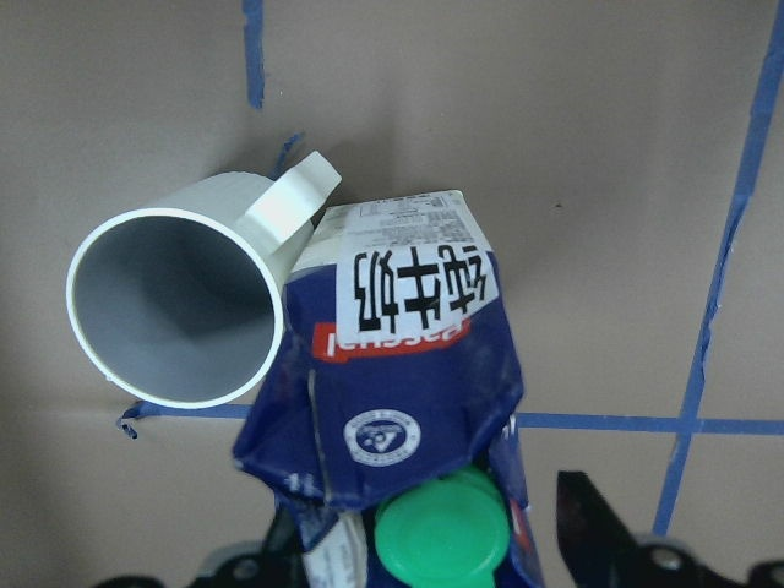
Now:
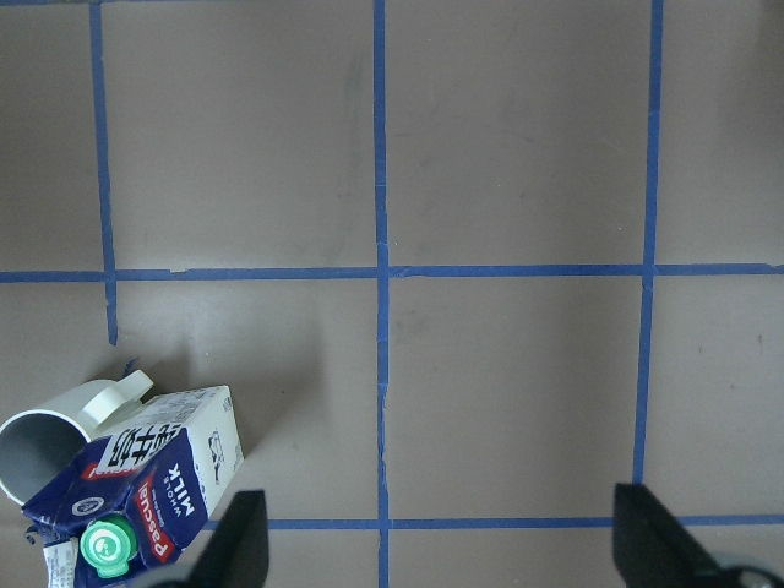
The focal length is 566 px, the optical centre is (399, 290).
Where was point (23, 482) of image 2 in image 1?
[128, 350]
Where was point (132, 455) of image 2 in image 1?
[407, 306]
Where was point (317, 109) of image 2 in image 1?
out of view
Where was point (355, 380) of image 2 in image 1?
[695, 189]
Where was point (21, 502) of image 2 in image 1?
[135, 388]
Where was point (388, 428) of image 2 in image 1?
[733, 275]
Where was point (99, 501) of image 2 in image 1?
[405, 424]
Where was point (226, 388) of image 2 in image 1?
[460, 196]
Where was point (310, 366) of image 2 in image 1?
[617, 160]
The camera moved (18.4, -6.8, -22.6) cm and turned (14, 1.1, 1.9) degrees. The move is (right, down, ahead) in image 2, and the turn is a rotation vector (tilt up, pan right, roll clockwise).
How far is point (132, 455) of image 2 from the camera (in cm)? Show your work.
Same point in image 1: (407, 306)
Lens distortion: small
With the camera's turn undone = (407, 306) rotated by (-14, -1.1, -1.9) degrees = (399, 448)
Shift in x = 399 - 132 = 267 px
Pixels from centre = 399 - 399 = 0 px
Depth = (focal length × move right - pixels from centre × move ahead) / shift = (566 × 18.4 - 0 × (-22.6)) / 267 = (10414.4 - 0) / 267 = 10414.4 / 267 = 39.0 cm
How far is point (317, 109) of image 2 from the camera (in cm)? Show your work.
Same point in image 1: out of view, so can't triangulate
Depth ≈ 49.1 cm
